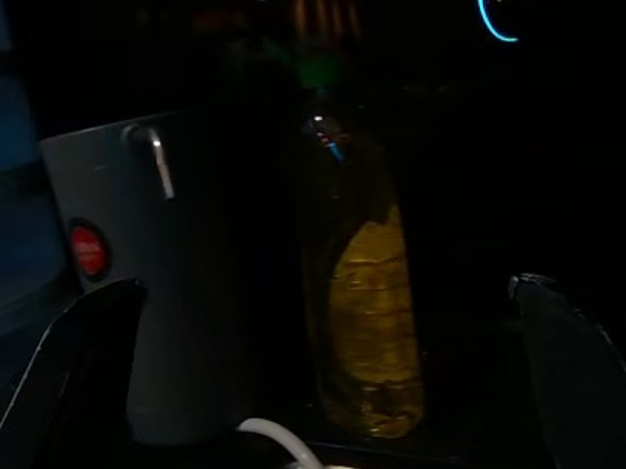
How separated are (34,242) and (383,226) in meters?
0.322

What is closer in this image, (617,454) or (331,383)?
(617,454)

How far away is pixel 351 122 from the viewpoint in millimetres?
396

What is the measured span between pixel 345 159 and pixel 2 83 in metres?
0.329

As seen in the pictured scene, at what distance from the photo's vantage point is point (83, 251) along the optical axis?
427 millimetres

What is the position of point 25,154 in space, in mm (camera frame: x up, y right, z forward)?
(72, -257, 533)

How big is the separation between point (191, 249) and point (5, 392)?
1.172ft

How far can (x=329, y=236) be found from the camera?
1.392 feet

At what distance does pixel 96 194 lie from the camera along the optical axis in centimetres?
41.1

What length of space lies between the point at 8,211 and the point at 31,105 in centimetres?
11.1

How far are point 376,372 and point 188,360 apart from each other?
0.133 m

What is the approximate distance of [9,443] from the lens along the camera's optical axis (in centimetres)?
6.6

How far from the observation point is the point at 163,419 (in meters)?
0.448

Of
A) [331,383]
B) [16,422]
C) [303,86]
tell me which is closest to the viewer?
[16,422]

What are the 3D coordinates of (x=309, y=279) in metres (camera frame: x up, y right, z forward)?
(-0.031, -0.003, 0.444)

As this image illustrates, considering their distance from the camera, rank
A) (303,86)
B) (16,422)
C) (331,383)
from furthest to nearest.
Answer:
(331,383) > (303,86) > (16,422)

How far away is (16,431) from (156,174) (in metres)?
0.348

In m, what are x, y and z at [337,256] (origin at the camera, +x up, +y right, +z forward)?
(-0.014, 0.016, 0.427)

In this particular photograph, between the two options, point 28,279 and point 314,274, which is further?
point 28,279

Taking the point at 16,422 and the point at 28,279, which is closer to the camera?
the point at 16,422

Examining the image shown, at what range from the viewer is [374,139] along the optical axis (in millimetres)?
398

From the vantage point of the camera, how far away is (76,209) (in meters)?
0.422

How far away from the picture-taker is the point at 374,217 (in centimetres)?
40.5
